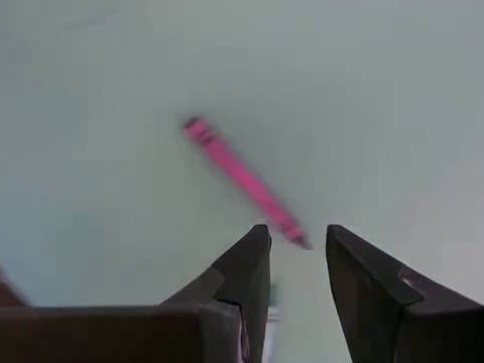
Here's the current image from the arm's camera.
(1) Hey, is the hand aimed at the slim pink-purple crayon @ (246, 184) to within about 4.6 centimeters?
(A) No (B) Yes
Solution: B
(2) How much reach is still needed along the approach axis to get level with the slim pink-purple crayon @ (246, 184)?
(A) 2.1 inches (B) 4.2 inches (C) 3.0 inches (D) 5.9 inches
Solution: A
